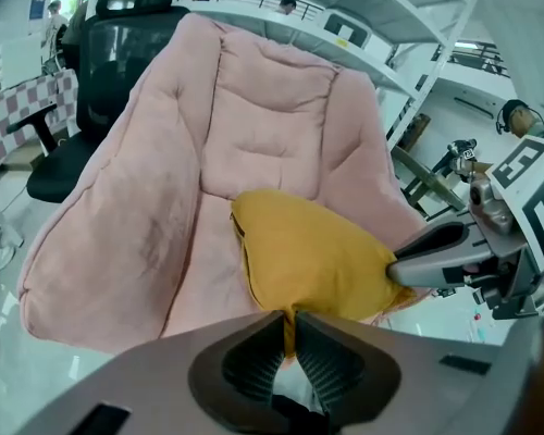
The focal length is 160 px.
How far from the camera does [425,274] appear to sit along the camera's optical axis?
4.07 inches

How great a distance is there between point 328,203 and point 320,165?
0.425 ft

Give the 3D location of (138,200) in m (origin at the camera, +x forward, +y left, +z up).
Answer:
(0.159, 0.147, 0.021)

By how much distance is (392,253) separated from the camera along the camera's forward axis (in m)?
0.148

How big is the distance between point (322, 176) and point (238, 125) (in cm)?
28.9

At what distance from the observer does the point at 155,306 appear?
0.487ft

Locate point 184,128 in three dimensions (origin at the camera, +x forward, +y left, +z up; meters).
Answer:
(0.306, 0.182, 0.184)

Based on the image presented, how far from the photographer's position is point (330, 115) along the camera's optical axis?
47.1cm

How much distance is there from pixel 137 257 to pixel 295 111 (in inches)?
21.30

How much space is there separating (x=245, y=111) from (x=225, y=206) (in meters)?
0.277

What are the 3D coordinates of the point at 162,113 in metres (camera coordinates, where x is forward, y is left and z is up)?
(0.251, 0.200, 0.190)

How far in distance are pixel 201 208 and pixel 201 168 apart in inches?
4.64

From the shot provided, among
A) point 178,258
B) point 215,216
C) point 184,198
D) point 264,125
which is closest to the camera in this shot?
point 178,258

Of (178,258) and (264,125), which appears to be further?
(264,125)

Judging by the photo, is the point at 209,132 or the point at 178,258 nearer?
the point at 178,258

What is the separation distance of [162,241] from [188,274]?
0.274 ft

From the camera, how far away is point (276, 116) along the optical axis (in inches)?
18.53

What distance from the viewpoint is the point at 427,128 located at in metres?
2.931

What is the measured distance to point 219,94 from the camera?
15.52 inches

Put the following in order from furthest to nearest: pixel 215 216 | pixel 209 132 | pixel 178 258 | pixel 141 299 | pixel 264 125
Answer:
pixel 264 125
pixel 209 132
pixel 215 216
pixel 178 258
pixel 141 299

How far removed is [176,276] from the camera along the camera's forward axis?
206 mm

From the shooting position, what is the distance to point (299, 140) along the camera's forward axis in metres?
0.482

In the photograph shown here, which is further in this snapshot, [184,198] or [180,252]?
[184,198]
